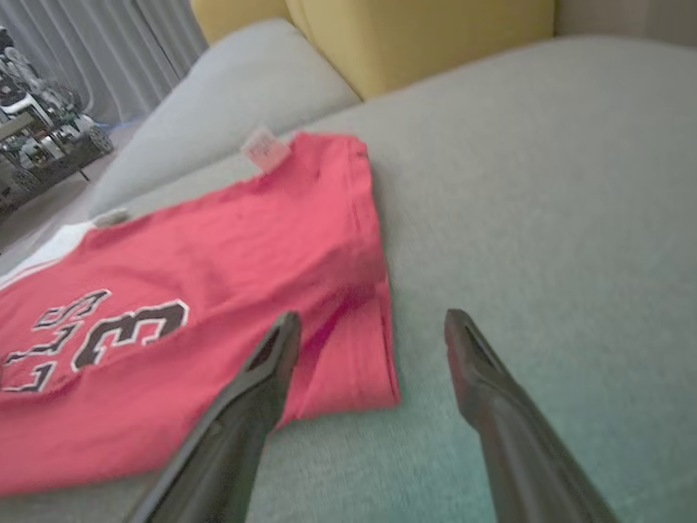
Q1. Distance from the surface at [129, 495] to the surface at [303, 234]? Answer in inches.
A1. 6.3 inches or so.

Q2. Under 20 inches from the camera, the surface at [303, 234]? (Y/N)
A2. Y

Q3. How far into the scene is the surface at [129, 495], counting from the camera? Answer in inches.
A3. 6.2 inches, roughly.

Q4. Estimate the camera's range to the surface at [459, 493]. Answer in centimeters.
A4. 12.9 centimeters or so.

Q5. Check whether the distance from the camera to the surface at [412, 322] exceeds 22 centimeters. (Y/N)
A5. N

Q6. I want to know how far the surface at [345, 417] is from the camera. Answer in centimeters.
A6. Roughly 15.8 centimeters.

